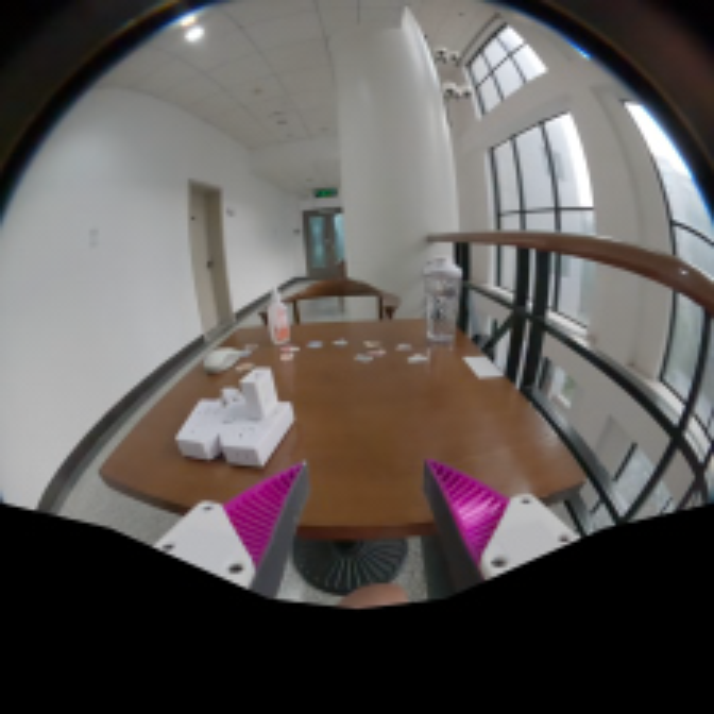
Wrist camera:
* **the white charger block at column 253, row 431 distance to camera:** 32.3 cm
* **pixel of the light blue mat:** no light blue mat visible
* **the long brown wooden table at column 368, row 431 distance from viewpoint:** 37.2 cm
